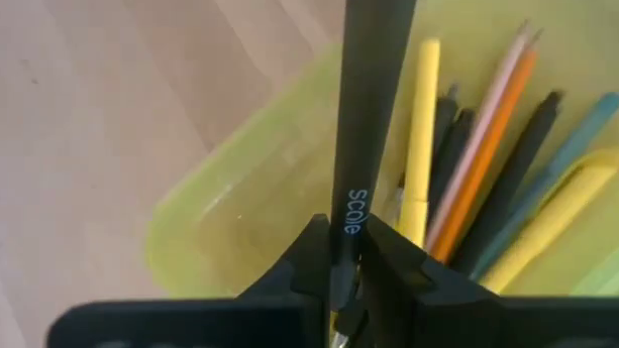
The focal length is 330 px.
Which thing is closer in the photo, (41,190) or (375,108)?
(375,108)

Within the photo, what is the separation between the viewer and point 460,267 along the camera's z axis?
146 millimetres

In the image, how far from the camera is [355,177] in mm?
72

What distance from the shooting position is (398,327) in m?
0.07

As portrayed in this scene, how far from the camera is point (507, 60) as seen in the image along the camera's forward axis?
0.528 feet

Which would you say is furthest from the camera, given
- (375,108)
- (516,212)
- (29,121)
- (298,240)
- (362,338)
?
(29,121)

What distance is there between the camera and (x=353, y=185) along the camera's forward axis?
74 millimetres

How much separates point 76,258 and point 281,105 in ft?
0.46

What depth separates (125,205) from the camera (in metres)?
0.18

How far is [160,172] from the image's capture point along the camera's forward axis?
180 millimetres

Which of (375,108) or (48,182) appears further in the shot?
(48,182)

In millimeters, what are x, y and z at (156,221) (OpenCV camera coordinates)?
(-82, 25, 176)

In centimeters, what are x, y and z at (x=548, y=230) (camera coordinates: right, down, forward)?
(10.7, 2.5, 14.4)

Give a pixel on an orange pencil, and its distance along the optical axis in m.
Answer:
[485, 146], 0.154 m

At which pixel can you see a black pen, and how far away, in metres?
[367,106], 0.061 metres

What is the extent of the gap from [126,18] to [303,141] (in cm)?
13.4

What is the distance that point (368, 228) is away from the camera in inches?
3.52

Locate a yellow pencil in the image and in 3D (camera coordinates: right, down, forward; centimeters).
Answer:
[418, 126], at (4.8, -2.1, 14.3)

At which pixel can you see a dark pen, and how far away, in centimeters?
[514, 177], 15.1 centimeters

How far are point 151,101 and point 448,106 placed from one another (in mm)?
160

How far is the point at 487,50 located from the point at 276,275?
0.16 m
